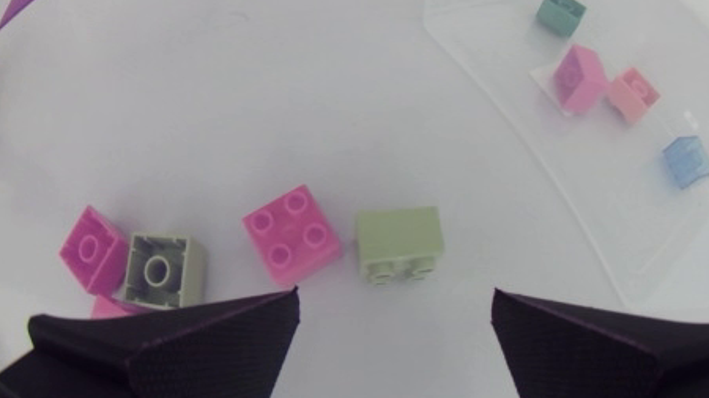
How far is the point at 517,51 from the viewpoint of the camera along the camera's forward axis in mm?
213

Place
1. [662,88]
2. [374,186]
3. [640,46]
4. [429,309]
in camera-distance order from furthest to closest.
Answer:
[640,46], [662,88], [374,186], [429,309]

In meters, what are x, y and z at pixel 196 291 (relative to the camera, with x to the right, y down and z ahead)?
(-0.069, 0.039, 0.141)

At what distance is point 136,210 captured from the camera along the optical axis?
0.167m

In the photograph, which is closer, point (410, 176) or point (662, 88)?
point (410, 176)

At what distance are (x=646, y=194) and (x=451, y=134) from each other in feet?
0.442

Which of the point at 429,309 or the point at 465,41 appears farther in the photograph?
the point at 465,41

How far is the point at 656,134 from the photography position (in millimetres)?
190

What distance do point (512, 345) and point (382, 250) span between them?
0.190ft

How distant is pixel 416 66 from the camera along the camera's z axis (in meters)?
0.204

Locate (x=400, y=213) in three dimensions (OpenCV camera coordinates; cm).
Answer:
(1.7, 0.5, 13.3)

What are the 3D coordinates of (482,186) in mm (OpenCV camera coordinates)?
(64, -7, 172)

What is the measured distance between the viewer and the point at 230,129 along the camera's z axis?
18.5 cm

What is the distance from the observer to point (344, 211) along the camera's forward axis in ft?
0.546

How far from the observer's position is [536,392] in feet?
0.230

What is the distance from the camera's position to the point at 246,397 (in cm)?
6.9

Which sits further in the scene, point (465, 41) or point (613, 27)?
point (613, 27)

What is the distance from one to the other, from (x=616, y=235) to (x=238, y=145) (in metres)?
0.213

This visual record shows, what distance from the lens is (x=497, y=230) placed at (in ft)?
0.533

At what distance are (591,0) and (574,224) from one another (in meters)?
0.260

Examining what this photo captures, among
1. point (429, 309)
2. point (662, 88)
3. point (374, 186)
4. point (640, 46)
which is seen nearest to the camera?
point (429, 309)

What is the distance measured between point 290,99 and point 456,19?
13.2 cm

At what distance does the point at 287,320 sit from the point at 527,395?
69 mm
